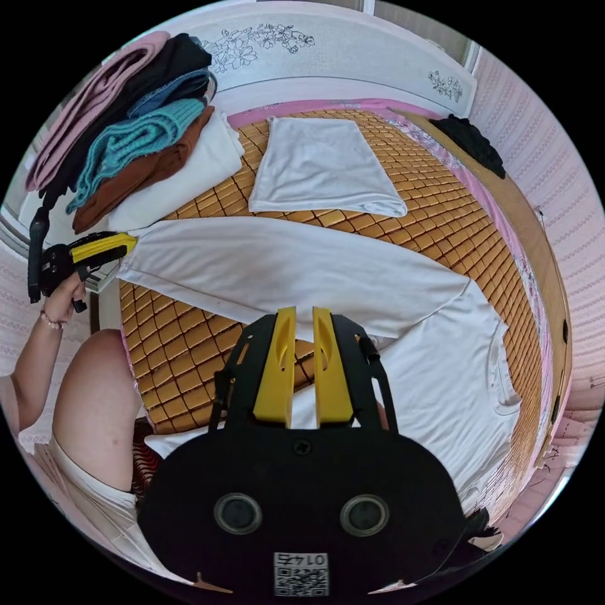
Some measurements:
1. checking depth order, point column 336, row 230 or point column 303, row 445 nearer the camera?
[a] point column 303, row 445
[b] point column 336, row 230
a
2. Tell me if point column 297, row 275 is nearer to the camera than 10 inches.
[a] Yes
[b] No
a
3. What depth would a depth sensor at the camera report for point column 450, row 270?
[a] 9 inches
[b] 17 inches
a
4. For point column 437, row 414 and point column 273, row 387, whose distance to the camera is larger?
[a] point column 437, row 414
[b] point column 273, row 387
a
5. camera to point column 301, row 166 distance pls
[a] 28 inches
[b] 9 inches
[c] 16 inches
b
